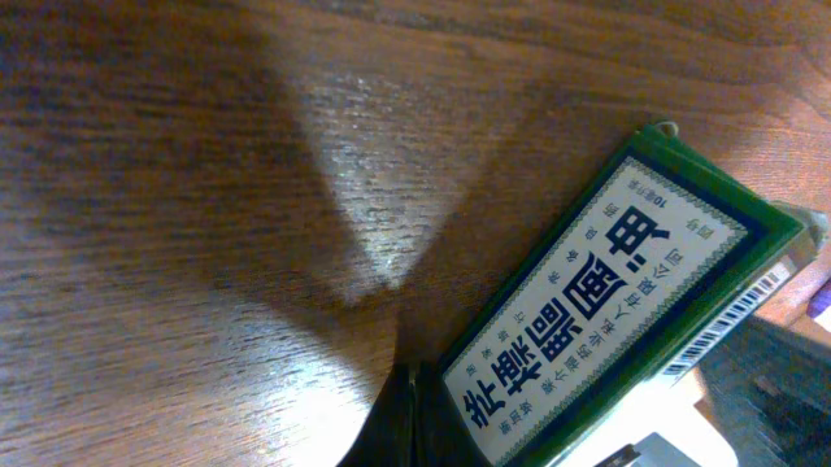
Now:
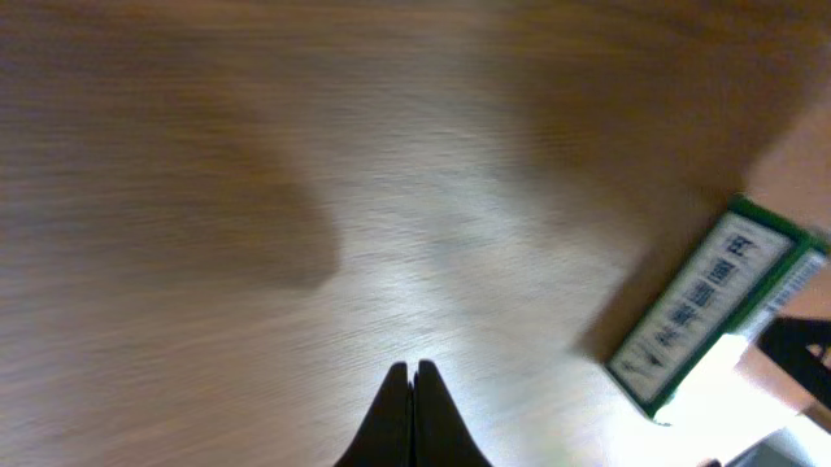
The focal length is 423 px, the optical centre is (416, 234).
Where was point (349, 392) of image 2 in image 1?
hidden
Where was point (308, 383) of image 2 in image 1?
hidden
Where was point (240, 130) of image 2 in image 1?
[505, 177]
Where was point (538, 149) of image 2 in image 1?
hidden
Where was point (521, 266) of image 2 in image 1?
hidden
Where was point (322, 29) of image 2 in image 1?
[610, 89]
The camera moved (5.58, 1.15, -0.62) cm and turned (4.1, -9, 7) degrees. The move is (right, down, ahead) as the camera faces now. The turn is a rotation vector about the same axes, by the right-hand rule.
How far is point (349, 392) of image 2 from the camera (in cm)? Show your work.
In image 1: hidden, so can't triangulate
Depth by eye ≈ 12.5 cm
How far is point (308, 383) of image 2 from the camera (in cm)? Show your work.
In image 1: hidden, so can't triangulate
Depth by eye ≈ 11.6 cm
